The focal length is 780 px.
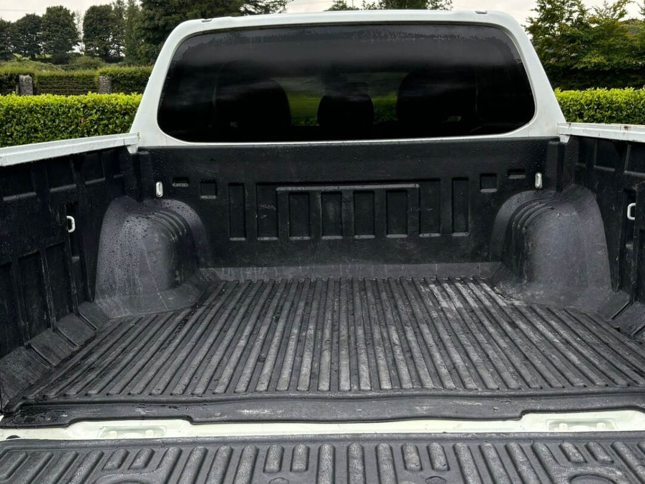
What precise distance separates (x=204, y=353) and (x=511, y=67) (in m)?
2.10

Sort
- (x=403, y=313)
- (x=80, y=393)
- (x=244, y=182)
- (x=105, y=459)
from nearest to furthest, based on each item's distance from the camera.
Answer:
(x=105, y=459), (x=80, y=393), (x=403, y=313), (x=244, y=182)

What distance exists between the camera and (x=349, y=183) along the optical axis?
383cm

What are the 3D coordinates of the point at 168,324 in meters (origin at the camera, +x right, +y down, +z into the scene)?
(-0.63, 0.34, 3.16)

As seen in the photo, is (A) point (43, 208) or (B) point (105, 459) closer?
(B) point (105, 459)

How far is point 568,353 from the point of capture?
8.70 ft

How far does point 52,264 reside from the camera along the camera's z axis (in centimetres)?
281

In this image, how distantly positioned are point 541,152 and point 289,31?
134 cm

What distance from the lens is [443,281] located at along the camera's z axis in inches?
148

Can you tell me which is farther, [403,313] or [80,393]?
[403,313]

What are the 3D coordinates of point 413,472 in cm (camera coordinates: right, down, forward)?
(22, 57, 190)

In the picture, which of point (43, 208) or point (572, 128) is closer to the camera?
point (43, 208)

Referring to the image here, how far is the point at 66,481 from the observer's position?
1.87 m

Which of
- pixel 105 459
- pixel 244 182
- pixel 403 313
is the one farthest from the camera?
pixel 244 182

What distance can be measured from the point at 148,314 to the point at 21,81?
3669cm

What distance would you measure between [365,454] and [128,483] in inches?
23.5

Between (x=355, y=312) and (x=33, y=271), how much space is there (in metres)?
1.31

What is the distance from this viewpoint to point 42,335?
8.76 feet

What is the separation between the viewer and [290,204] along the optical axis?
12.7ft

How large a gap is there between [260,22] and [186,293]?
1338 millimetres

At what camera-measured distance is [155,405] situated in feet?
7.54

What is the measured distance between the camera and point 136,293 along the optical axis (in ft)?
11.1

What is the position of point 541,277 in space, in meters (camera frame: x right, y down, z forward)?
(0.96, 0.15, 3.39)
